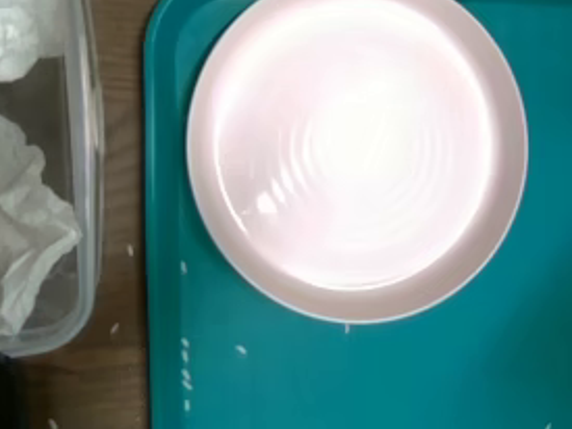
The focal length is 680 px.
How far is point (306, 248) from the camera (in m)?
0.37
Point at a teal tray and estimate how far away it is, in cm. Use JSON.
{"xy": [417, 419], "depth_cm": 38.3}
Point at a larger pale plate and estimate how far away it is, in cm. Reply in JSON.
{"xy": [356, 117], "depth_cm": 37.6}
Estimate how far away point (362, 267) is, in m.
0.37
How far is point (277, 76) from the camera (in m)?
0.36
